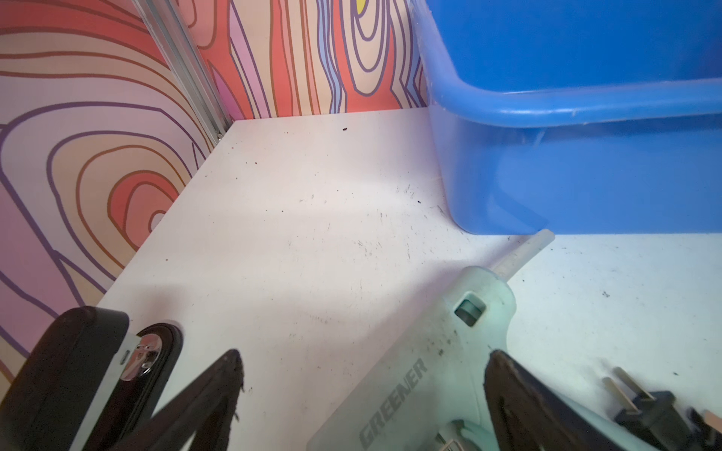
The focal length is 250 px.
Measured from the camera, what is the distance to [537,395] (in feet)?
0.232

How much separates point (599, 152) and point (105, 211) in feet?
1.456

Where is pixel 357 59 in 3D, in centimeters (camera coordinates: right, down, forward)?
(-0.8, -23.1, 38.3)

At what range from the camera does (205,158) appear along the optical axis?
17.11 inches

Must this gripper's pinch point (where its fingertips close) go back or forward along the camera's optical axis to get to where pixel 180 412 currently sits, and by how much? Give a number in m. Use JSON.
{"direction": "back", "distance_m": 0.030}

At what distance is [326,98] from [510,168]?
0.349 metres

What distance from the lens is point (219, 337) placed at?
189 mm

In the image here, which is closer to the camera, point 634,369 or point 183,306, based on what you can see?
point 634,369

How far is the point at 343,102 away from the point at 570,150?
0.356 metres

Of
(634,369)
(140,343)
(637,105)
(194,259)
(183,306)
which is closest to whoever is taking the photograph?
(637,105)

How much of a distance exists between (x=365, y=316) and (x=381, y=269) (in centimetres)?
4.0

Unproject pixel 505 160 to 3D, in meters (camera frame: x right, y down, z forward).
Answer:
(0.084, -0.034, 0.148)

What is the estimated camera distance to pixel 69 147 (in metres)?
0.253

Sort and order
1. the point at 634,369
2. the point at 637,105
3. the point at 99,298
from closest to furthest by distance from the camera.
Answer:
the point at 637,105 → the point at 634,369 → the point at 99,298

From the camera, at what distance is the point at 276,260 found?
23.0 cm

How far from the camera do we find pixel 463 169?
0.553ft

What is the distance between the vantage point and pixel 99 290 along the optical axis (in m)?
0.275

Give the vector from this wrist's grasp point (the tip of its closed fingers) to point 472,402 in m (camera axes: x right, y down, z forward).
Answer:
(0.054, 0.032, 0.028)

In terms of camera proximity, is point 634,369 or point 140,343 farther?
point 140,343

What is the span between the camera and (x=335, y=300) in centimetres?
20.0

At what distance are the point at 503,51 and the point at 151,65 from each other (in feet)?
1.543

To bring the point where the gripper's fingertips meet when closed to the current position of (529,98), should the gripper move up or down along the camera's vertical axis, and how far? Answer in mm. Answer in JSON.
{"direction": "up", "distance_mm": 104}

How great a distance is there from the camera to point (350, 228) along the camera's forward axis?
24.6cm

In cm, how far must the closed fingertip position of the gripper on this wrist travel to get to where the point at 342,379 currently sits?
8.4

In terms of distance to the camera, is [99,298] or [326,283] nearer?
[326,283]

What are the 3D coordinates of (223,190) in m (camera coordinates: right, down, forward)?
(-0.168, -0.035, 0.305)

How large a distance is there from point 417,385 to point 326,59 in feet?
1.351
